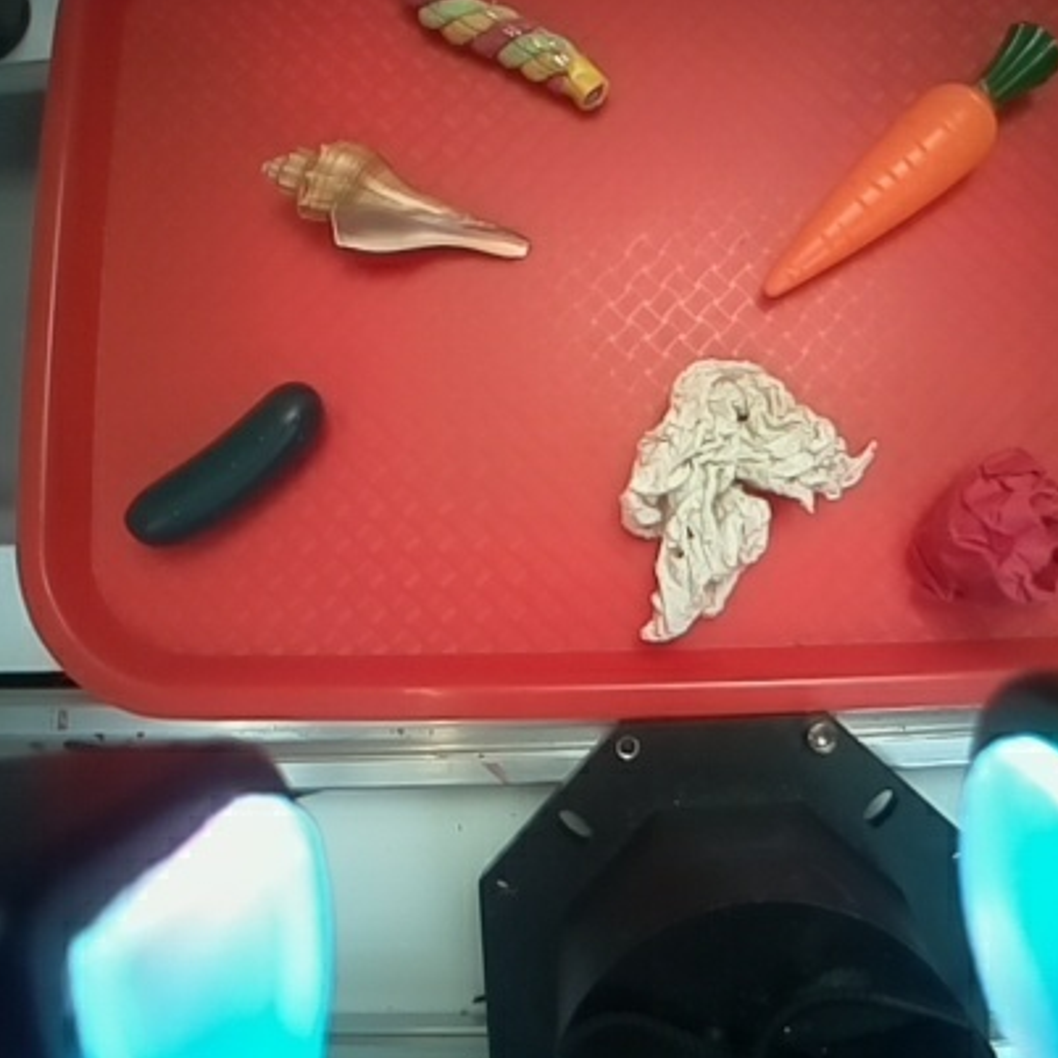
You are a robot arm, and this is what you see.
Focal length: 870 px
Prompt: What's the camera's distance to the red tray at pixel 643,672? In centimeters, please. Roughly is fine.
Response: roughly 27cm

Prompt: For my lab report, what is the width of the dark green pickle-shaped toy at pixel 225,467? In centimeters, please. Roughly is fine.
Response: roughly 2cm

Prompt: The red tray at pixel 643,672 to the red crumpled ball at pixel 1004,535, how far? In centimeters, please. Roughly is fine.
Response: roughly 11cm

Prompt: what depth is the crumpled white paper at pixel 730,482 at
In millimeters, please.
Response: roughly 264mm

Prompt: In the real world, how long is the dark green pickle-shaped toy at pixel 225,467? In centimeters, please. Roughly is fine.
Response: roughly 7cm

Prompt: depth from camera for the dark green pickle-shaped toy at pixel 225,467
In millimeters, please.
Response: roughly 267mm

